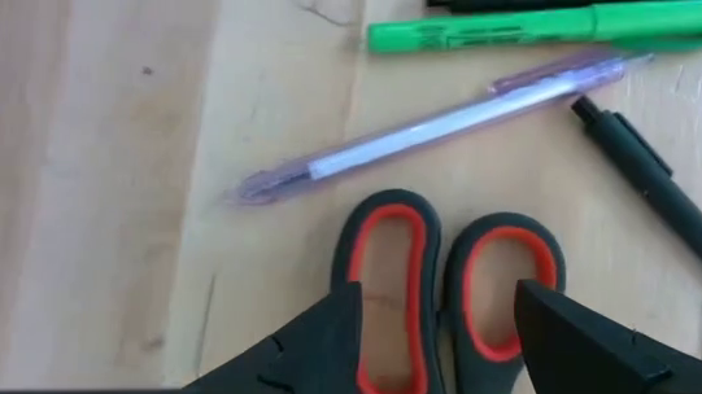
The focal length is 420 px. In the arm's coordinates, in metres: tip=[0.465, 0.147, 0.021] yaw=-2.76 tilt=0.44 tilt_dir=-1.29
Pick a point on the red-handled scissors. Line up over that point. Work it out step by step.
Red-handled scissors: pixel (458, 309)
Where the gripper would land: (442, 299)
Error right in the image ≈ 0.006 m
Error up in the image ≈ -0.002 m
Image right, in the arm's axes = (cos(yaw), sin(yaw)) = (cos(-2.76), sin(-2.76)) = (-0.928, -0.372)
Image up, in the arm's axes = (-sin(yaw), cos(yaw)) = (0.372, -0.928)
Move = error right · image right + error up · image up = 0.006 · (-0.928, -0.372) + (-0.002) · (0.372, -0.928) = (-0.006, 0.000) m
Goal = tip + move = (0.465, 0.147) + (-0.006, 0.000) = (0.459, 0.147) m
Distance to move = √((-0.006)² + 0.000²) = 0.006 m
Lined up before the move (within 0.02 m)? 0.006 < 0.02, so yes
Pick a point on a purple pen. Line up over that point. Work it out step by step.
Purple pen: pixel (436, 123)
Where the gripper would land: (442, 299)
Error right in the image ≈ -0.001 m
Error up in the image ≈ 0.053 m
Image right, in the arm's axes = (cos(yaw), sin(yaw)) = (cos(-2.76), sin(-2.76)) = (-0.928, -0.372)
Image up, in the arm's axes = (-sin(yaw), cos(yaw)) = (0.372, -0.928)
Move = error right · image right + error up · image up = -0.001 · (-0.928, -0.372) + 0.053 · (0.372, -0.928) = (0.021, -0.049) m
Goal = tip + move = (0.465, 0.147) + (0.021, -0.049) = (0.486, 0.098) m
Distance to move = √(0.021² + (-0.049)²) = 0.053 m
Lined up before the move (within 0.02 m)? 0.053 ≥ 0.02, so no
